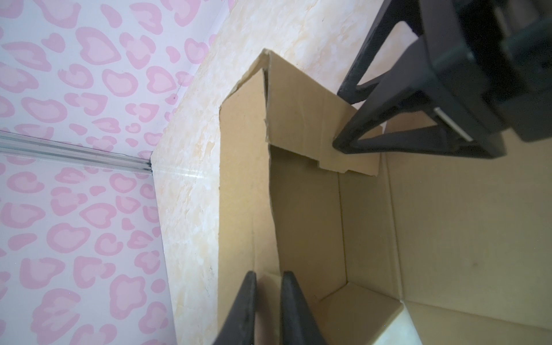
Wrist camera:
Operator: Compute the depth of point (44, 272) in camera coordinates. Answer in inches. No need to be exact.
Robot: 16 inches
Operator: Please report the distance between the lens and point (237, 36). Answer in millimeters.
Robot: 407 millimeters
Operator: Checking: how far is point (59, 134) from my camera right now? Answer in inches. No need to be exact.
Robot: 20 inches
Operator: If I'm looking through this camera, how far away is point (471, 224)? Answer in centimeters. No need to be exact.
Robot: 15 centimeters
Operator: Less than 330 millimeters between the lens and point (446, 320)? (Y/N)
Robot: Y
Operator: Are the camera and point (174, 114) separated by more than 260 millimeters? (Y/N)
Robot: Y
